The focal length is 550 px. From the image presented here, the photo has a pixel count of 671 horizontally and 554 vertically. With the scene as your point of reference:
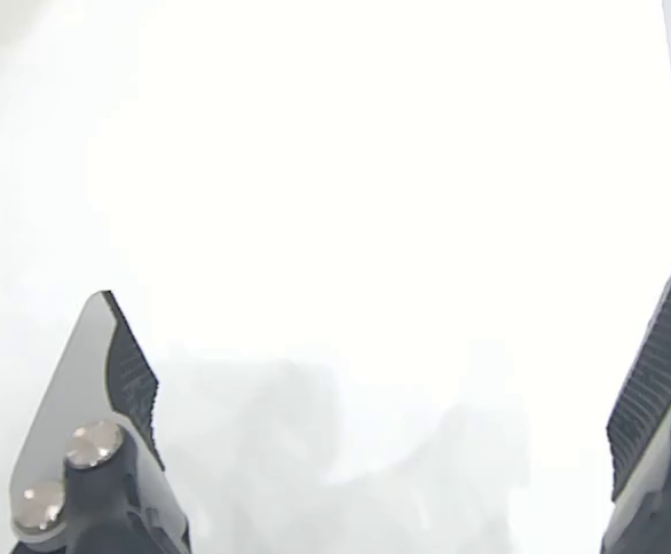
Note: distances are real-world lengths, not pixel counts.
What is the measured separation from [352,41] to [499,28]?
0.262 feet

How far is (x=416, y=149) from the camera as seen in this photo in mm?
247

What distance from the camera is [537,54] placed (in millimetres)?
269

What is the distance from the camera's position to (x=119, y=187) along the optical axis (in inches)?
9.36

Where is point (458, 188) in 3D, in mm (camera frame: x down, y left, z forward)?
(-35, -52, 240)

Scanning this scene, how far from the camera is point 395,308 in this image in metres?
0.221

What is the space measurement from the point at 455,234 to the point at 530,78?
99mm

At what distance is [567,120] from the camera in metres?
0.255

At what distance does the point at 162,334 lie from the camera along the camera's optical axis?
0.709 ft

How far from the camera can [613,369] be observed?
0.212 metres

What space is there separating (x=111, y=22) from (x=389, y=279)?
0.600 feet

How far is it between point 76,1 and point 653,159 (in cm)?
29.0

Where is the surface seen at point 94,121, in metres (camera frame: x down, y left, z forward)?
(-0.064, 0.104, 0.249)

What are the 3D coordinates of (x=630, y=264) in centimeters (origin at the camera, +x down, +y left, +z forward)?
(-0.1, -12.6, 22.8)

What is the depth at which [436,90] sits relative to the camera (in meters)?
0.259

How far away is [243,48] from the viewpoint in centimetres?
26.5
